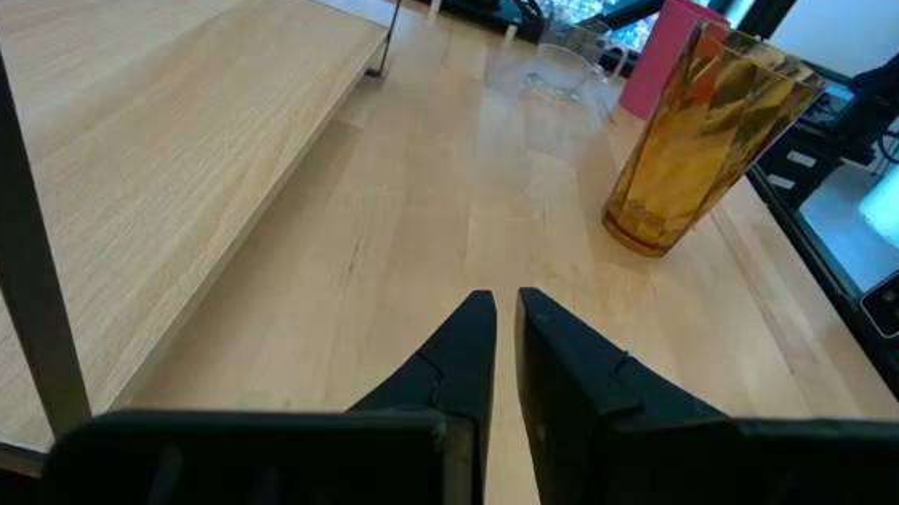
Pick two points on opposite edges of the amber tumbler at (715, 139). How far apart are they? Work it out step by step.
Actual size ≈ 17.0 cm
Opposite edges: (655, 255), (765, 44)
Apparent size = √((765 - 655)² + (255 - 44)²) = 238 px
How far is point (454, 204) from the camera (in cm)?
37.8
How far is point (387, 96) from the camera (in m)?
0.467
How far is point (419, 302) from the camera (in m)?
0.295
